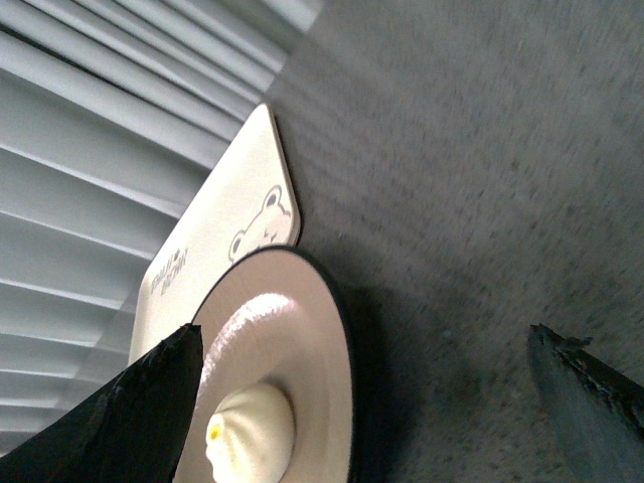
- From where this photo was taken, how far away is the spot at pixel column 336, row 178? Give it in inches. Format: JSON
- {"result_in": 12.8}
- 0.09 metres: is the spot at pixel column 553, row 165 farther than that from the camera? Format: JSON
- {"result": true}
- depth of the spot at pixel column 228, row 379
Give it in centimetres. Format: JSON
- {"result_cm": 29.5}
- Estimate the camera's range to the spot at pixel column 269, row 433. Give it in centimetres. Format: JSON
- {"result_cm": 20.7}
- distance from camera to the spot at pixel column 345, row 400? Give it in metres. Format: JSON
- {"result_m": 0.172}
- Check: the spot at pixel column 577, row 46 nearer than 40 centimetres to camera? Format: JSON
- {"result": true}
